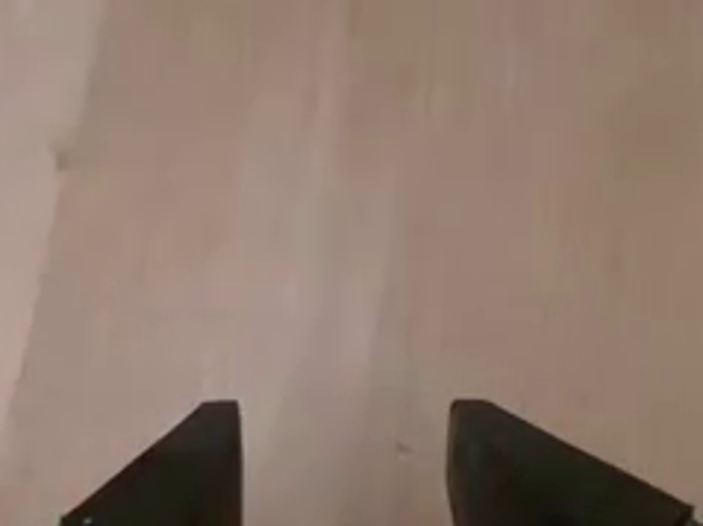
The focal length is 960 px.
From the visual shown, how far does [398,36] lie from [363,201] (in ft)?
0.162

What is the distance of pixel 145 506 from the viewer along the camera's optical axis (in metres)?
0.076

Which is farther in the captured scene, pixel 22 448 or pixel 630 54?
pixel 630 54

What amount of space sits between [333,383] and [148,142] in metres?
0.086

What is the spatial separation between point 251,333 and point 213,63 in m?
0.079

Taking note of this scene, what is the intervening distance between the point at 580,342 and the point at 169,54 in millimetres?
140

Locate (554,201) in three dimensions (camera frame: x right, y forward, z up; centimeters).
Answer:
(5.4, 26.4, 1.6)

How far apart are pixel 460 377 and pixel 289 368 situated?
0.045 meters

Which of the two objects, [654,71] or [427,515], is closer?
[427,515]

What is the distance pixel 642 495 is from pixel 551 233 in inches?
7.30

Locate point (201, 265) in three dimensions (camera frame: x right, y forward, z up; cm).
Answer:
(-4.2, 26.0, -0.1)

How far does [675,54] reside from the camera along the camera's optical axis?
27.3 centimetres

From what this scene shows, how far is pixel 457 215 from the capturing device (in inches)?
10.35

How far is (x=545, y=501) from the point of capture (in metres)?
0.079

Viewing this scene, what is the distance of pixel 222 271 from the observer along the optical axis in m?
0.260

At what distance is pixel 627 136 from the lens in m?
0.267

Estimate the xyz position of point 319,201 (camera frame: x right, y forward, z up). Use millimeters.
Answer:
(-10, 264, 17)

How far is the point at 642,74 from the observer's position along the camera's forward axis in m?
0.271

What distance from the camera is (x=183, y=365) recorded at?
254mm

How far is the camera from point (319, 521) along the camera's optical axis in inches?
9.65
